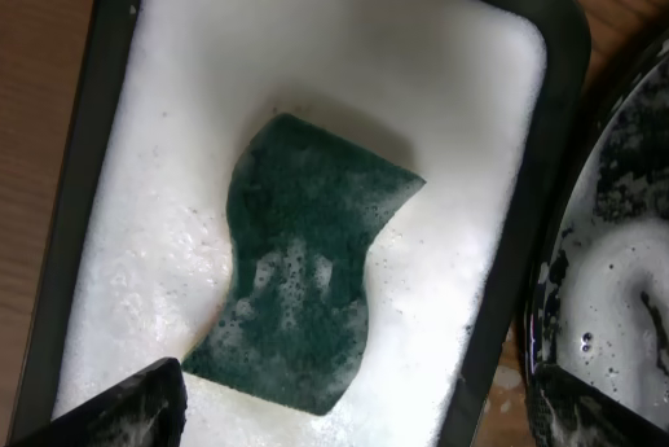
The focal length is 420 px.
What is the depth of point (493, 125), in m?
0.196
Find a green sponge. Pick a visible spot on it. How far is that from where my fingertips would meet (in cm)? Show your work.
Where the fingertips would meet: at (352, 383), depth ≈ 9.5 cm
Green sponge: at (308, 279), depth ≈ 17.2 cm
Forward = object depth - fingertip depth = 17.2 - 9.5 = 7.7 cm
Right of the fingertips ≈ -1.9 cm
Down from the fingertips ≈ -1.6 cm
Total distance = √(forward² + right² + down²) = √(7.7² + (-1.9)² + (-1.6)²) = 8.1 cm
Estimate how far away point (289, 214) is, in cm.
16.8
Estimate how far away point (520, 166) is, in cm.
20.0
